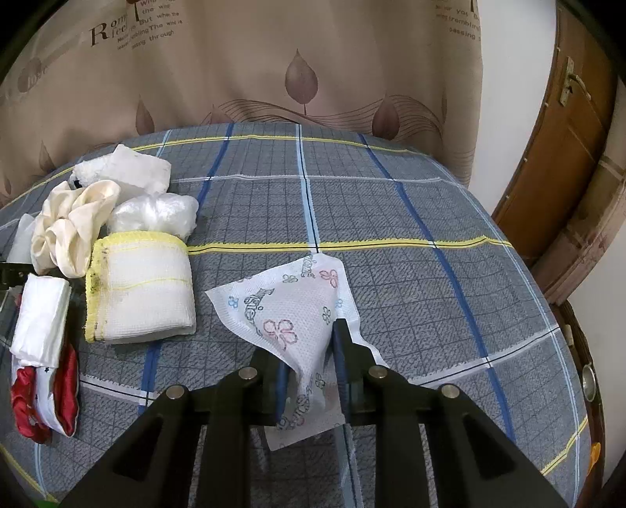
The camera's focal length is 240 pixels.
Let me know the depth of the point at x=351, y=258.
173 mm

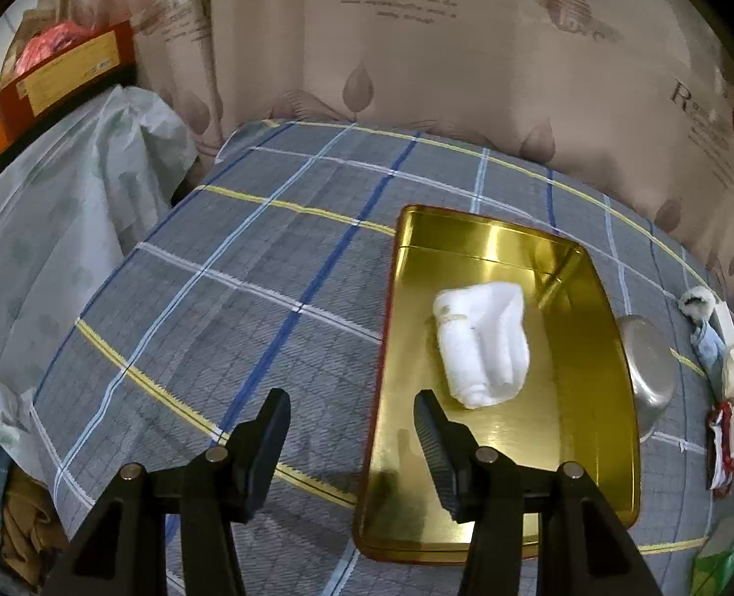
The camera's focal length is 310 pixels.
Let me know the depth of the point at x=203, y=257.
253 mm

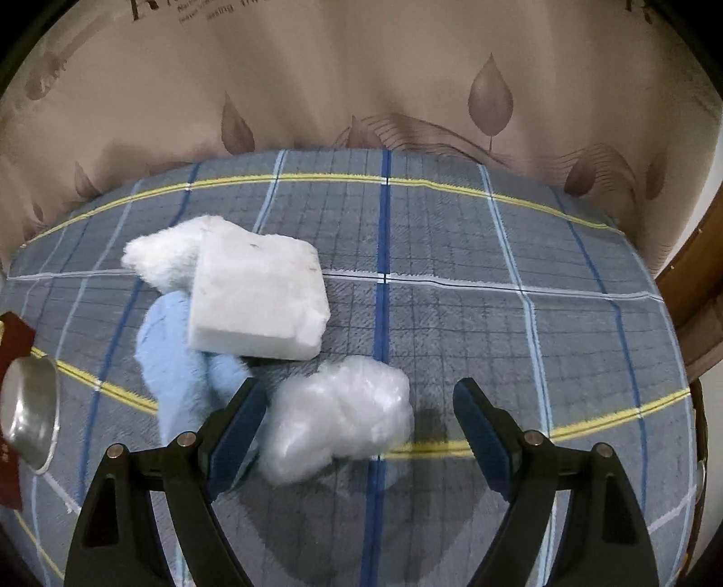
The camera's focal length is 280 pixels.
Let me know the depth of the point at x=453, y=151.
259 mm

